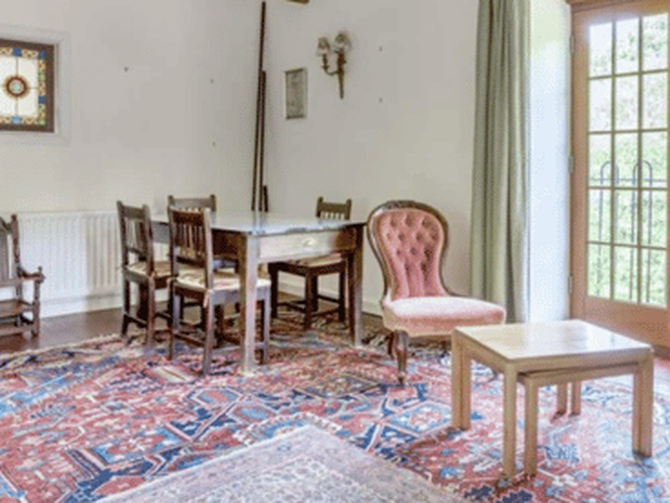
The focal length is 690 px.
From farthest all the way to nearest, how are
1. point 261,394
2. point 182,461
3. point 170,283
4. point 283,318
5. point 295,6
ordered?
point 295,6
point 283,318
point 170,283
point 261,394
point 182,461

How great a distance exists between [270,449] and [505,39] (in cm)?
297

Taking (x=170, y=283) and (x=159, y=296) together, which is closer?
(x=170, y=283)

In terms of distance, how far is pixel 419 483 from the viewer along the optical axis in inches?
98.9

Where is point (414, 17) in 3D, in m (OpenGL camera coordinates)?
(0.60, 1.77, -5.12)

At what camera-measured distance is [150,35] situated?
5872 mm

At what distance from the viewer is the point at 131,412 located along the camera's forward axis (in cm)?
329

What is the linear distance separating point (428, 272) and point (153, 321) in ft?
5.71

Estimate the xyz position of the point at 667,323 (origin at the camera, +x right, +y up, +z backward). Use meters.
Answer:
(2.05, -0.44, -4.24)

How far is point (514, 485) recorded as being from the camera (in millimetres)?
2505

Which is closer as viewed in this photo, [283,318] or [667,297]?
[667,297]

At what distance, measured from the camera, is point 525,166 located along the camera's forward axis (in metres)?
4.36

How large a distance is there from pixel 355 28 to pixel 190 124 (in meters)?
1.71

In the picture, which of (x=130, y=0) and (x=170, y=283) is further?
(x=130, y=0)

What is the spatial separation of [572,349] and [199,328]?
2555mm

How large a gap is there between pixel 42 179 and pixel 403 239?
295 cm

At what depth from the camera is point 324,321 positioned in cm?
515

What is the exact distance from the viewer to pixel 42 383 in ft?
12.2

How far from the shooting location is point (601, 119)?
14.6 feet

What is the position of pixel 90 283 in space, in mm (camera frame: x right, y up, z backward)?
(-1930, -245, -5585)

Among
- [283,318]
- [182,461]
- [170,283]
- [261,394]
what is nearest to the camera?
[182,461]

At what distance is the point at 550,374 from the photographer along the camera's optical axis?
2.63m

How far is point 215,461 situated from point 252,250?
55.4 inches
